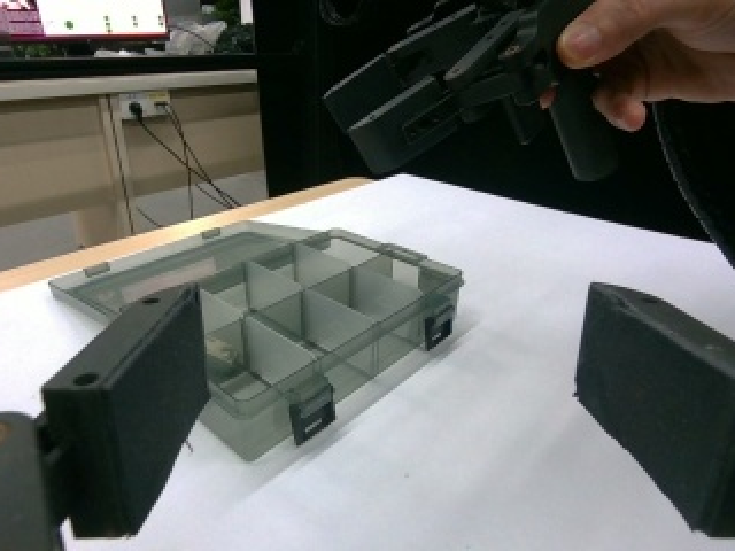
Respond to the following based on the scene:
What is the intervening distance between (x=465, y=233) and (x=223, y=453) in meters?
0.376

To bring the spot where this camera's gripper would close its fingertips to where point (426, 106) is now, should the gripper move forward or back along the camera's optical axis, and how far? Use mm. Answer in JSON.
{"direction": "forward", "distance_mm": 84}

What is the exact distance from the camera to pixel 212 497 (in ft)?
0.758

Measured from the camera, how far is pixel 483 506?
232 millimetres

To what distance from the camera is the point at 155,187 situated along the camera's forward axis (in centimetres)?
121.6

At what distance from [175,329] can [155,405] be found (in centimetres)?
1.2

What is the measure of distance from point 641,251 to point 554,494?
36.4 cm

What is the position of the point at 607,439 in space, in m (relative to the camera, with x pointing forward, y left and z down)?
(0.273, -0.130, 0.089)

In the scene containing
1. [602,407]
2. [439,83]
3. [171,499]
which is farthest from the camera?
[171,499]

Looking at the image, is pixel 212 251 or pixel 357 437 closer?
pixel 357 437

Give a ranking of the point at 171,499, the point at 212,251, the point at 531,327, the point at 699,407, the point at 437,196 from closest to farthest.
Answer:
the point at 699,407
the point at 171,499
the point at 531,327
the point at 212,251
the point at 437,196

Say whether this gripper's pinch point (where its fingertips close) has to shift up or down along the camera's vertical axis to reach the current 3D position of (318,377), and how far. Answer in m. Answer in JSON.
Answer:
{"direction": "down", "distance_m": 0.046}

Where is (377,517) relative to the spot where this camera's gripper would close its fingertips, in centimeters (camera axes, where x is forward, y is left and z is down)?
(11.1, 0.1, 10.2)

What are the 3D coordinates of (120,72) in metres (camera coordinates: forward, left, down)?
(1.086, 0.550, -0.452)

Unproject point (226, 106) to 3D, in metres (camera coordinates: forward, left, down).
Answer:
(1.287, 0.369, -0.441)

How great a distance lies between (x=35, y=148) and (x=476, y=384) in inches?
43.92

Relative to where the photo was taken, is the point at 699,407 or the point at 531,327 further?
the point at 531,327

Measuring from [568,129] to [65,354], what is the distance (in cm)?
33.8

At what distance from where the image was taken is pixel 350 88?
25.8cm

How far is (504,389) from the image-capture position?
12.22 inches

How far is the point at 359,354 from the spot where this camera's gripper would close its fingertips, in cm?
18.0

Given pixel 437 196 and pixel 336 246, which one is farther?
pixel 437 196

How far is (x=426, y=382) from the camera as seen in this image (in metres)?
0.314

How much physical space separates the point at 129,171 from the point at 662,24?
1.196 metres

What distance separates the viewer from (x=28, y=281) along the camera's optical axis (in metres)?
0.458

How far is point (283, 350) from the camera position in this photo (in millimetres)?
280

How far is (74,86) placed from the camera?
3.398ft
